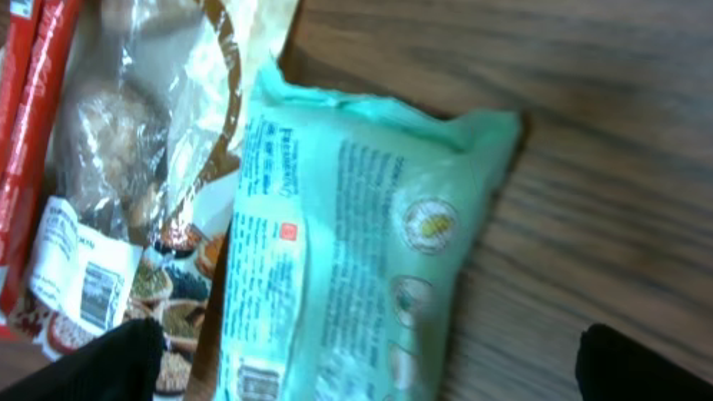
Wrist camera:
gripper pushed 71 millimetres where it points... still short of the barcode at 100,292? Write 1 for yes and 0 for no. 0
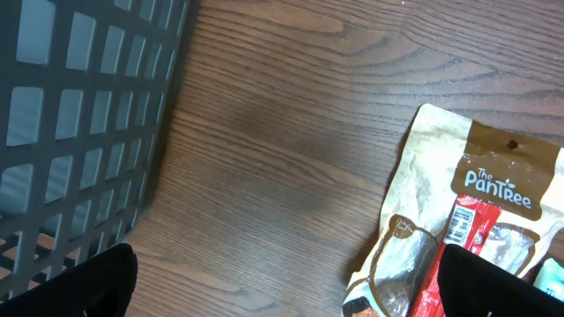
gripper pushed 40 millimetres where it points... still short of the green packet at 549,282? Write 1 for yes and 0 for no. 1
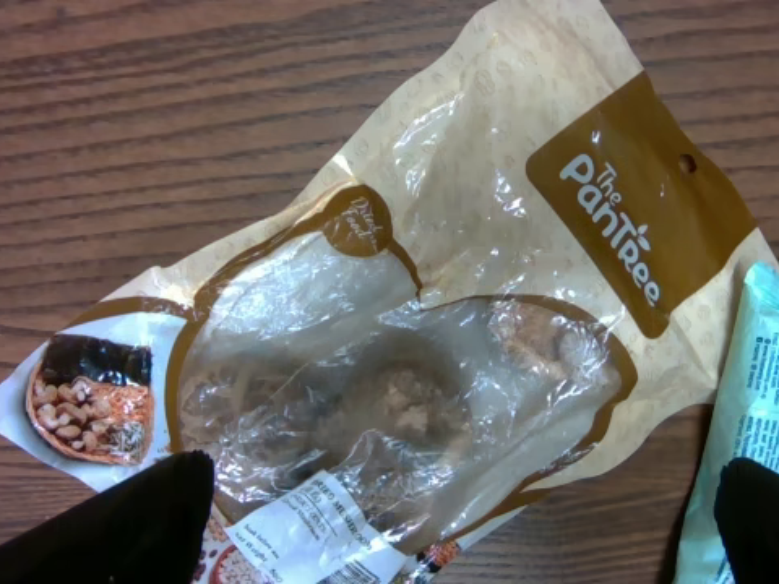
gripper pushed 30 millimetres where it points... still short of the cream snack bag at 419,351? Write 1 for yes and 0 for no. 1
